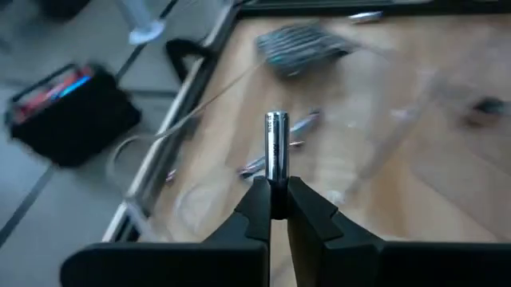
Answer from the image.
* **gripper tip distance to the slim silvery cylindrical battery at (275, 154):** 19 mm
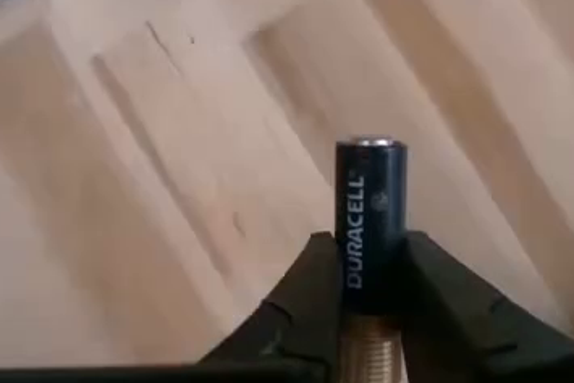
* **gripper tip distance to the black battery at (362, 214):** 20 mm
